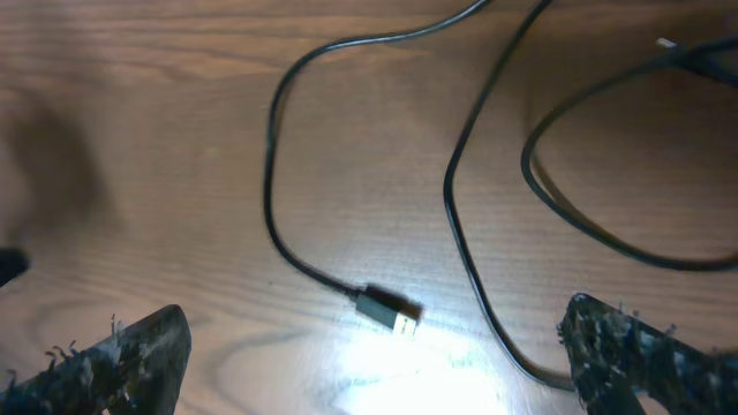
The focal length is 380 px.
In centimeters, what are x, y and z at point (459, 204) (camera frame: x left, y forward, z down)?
(-5.5, 21.9, -0.1)

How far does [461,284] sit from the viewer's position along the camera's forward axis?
22.0cm

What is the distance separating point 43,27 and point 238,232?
0.888 feet

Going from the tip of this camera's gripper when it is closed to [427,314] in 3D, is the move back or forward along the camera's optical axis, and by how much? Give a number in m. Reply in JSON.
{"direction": "forward", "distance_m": 0.132}

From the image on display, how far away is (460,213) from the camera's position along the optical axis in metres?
0.22

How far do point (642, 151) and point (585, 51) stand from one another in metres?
0.06

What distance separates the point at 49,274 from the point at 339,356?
11.47 inches

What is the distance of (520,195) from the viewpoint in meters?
0.21

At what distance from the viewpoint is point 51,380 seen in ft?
0.20

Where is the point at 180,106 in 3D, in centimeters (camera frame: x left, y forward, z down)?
(14.1, 28.4, -7.6)

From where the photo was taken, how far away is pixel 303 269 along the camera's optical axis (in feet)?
0.83

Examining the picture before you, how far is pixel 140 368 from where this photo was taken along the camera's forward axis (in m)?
0.07

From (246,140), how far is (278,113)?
3.1 cm

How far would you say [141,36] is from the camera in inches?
11.59

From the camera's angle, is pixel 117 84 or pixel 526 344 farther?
pixel 117 84

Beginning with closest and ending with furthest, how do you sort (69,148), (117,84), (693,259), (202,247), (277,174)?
(693,259) → (277,174) → (202,247) → (117,84) → (69,148)

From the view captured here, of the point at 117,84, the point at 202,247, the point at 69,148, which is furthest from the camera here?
the point at 69,148

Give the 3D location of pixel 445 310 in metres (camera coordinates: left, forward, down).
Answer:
(-0.048, 0.223, 0.063)

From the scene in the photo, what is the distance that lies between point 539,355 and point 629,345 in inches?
6.03

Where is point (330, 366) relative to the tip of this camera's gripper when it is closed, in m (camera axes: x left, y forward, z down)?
(0.023, 0.154, 0.072)

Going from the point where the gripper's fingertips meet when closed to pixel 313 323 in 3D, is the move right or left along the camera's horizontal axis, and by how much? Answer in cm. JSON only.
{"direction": "left", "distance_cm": 3.5}

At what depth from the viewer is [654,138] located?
0.19m

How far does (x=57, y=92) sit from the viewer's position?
328 mm

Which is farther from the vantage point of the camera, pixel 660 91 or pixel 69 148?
pixel 69 148

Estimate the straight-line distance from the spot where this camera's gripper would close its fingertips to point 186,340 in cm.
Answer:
4.6

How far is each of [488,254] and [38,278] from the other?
39.9 centimetres

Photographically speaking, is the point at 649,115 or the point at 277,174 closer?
the point at 649,115
